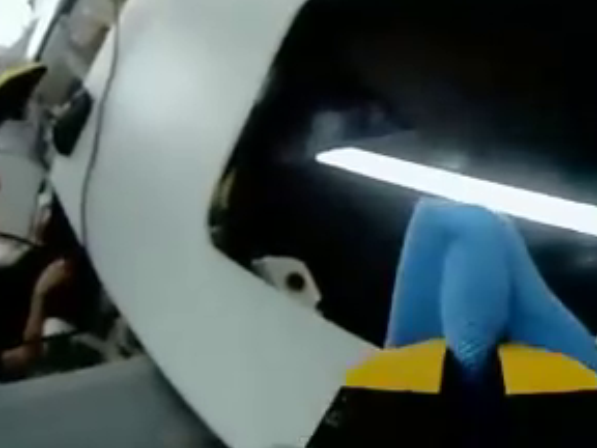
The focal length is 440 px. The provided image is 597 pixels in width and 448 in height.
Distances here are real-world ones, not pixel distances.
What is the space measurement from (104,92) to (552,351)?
557mm

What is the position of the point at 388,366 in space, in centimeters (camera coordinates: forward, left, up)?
(10.0, -1.9, -3.4)

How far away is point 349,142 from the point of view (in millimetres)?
187

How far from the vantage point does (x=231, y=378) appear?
21.6cm

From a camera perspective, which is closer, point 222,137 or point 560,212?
point 560,212

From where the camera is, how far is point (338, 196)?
0.18 metres

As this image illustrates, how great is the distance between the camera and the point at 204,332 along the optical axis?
0.782ft

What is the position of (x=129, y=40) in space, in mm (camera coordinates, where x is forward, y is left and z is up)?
(506, 235, 215)

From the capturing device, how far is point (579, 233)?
112 millimetres

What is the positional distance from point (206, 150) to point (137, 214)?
0.10 m

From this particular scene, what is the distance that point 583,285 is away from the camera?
0.11 metres

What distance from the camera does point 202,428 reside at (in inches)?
9.27

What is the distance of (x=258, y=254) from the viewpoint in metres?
0.21

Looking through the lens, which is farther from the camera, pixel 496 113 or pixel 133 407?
pixel 133 407

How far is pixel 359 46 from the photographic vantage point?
0.20 metres

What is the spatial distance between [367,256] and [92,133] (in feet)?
1.48

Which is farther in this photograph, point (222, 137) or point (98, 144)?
point (98, 144)

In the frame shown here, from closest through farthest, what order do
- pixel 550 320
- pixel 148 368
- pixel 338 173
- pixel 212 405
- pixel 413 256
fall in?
1. pixel 550 320
2. pixel 413 256
3. pixel 338 173
4. pixel 212 405
5. pixel 148 368

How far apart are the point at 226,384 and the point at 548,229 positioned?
173mm

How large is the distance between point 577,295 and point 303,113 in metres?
0.15

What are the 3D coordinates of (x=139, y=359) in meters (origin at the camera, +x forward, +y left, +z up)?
(0.283, 0.116, -0.095)

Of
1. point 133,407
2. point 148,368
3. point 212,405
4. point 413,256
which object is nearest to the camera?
point 413,256

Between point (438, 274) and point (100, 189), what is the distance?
382mm
